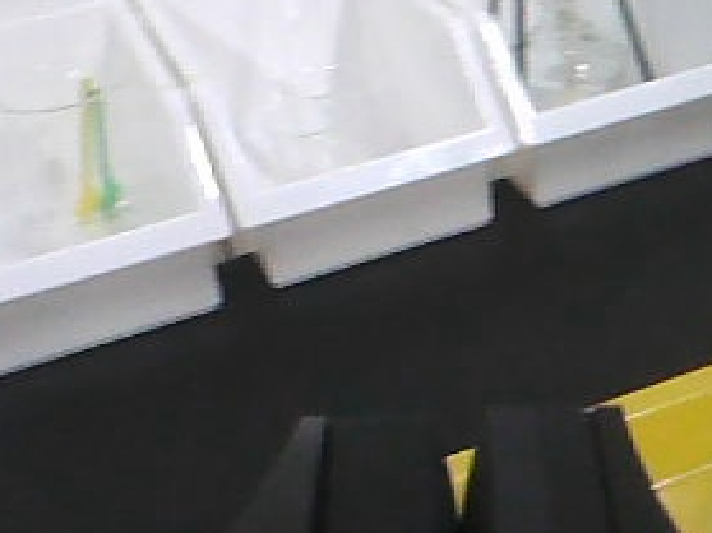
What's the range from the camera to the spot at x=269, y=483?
10.7 cm
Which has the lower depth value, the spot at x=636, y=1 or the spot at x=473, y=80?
the spot at x=473, y=80
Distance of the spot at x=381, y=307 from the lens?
65.5 cm
